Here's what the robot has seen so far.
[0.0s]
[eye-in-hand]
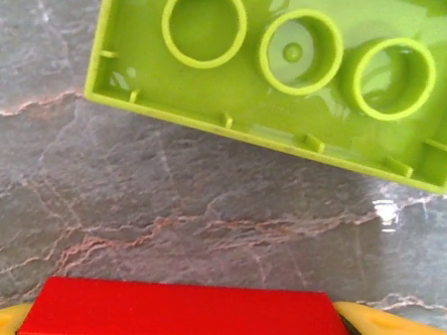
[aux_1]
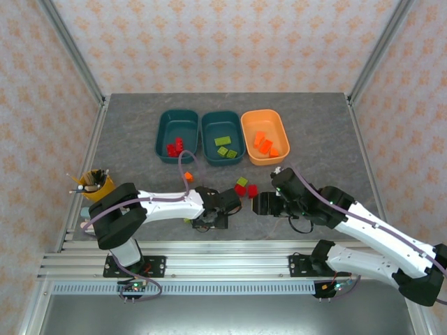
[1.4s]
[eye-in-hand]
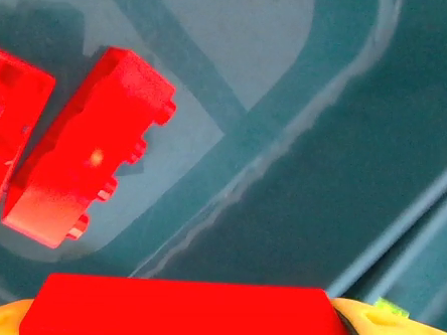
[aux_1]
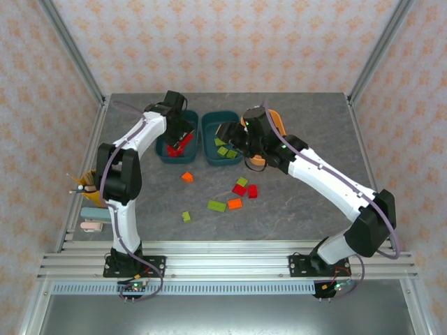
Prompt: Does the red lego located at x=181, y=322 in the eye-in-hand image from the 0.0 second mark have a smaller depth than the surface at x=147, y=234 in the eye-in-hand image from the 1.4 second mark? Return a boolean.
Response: true

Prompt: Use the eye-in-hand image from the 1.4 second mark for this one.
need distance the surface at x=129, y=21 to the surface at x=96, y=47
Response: 1.5 cm

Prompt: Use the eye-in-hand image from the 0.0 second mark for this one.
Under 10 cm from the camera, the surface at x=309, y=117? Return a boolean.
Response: true

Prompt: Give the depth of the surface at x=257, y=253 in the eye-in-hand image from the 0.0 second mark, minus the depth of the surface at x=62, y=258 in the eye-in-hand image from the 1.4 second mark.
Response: -6.5 cm

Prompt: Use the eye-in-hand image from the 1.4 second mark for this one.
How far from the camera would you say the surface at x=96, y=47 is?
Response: 13.7 cm

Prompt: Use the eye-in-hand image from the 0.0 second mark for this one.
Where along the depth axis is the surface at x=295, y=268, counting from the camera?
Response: 9.0 cm

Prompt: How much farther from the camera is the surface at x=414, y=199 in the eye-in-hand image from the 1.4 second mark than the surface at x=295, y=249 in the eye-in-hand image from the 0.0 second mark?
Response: 4.8 cm

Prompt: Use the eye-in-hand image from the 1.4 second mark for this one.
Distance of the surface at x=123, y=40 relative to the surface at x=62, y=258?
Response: 8.9 cm

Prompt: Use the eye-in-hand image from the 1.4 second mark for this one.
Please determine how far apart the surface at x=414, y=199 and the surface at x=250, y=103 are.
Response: 7.2 cm

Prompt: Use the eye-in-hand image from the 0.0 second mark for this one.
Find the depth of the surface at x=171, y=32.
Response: 6.5 cm

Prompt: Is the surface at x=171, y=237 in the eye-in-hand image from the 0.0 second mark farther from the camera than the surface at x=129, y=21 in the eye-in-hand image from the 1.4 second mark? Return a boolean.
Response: false

